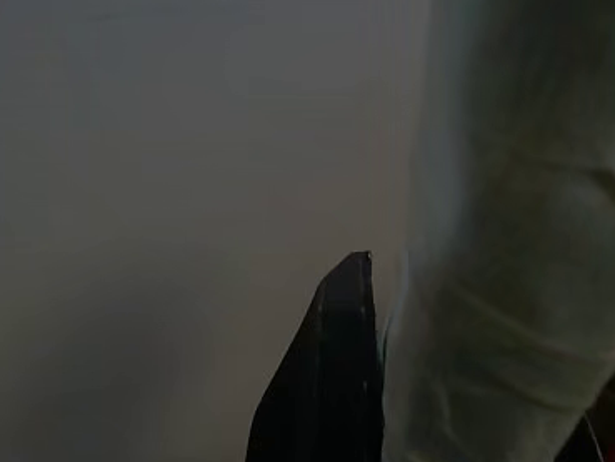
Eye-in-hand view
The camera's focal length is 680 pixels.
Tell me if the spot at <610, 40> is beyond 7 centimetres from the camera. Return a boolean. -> false
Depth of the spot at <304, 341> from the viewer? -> The camera's distance to the spot at <304, 341> comes out to 8.1 centimetres.
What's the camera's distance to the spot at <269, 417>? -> The depth of the spot at <269, 417> is 7.5 centimetres.
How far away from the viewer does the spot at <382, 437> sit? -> From the lens, the spot at <382, 437> is about 6.8 centimetres away.
